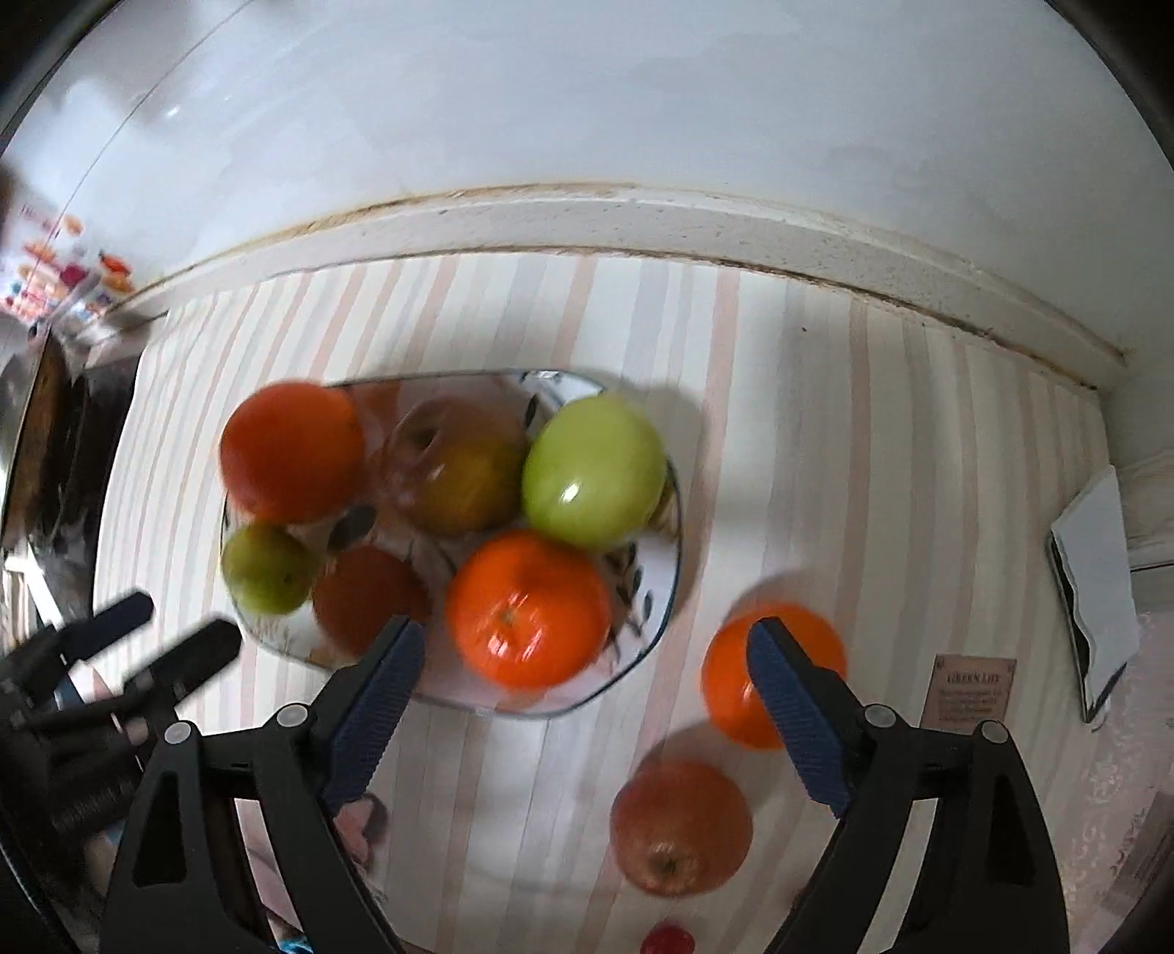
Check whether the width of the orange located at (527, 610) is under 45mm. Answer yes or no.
no

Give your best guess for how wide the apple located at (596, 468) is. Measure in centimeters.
I'd estimate 5.1cm.

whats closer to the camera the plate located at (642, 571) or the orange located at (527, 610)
The orange, by the look of it.

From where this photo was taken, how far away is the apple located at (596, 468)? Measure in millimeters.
It's 158mm away.

